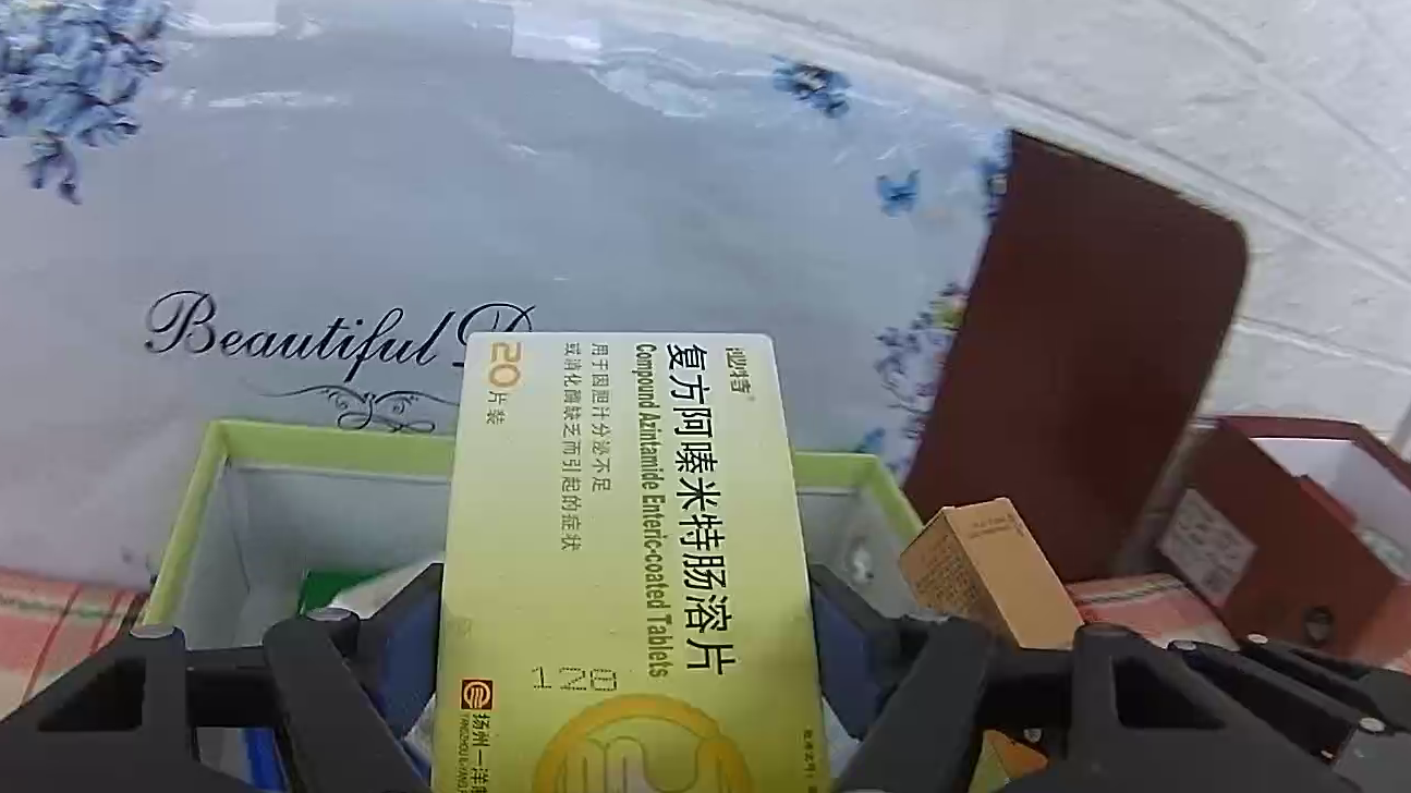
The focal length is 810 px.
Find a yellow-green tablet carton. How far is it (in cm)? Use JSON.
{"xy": [623, 549], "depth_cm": 13.3}
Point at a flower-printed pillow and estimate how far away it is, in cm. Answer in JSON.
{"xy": [378, 188], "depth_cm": 25.7}
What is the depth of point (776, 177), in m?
0.283
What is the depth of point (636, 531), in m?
0.136
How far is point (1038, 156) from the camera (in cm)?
30.1
